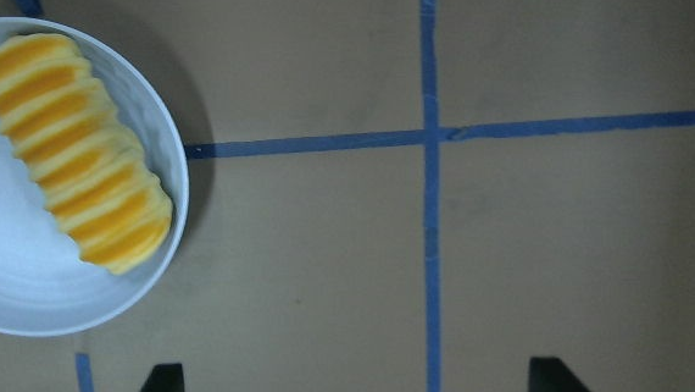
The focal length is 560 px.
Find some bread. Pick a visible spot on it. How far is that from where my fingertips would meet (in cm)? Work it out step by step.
Where the fingertips would meet: pixel (354, 376), depth ≈ 16.0 cm
Bread: pixel (55, 110), depth ≈ 31.9 cm
Ahead = object depth − fingertip depth = 31.9 − 16.0 = 15.9 cm
Right of the fingertips ≈ -15.8 cm
Down from the fingertips ≈ -9.1 cm
Total distance = √(ahead² + right² + down²) = √(15.9² + (-15.8)² + (-9.1)²) = 24.2 cm
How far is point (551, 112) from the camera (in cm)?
36.7
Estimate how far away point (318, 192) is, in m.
0.37
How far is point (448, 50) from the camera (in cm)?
35.8
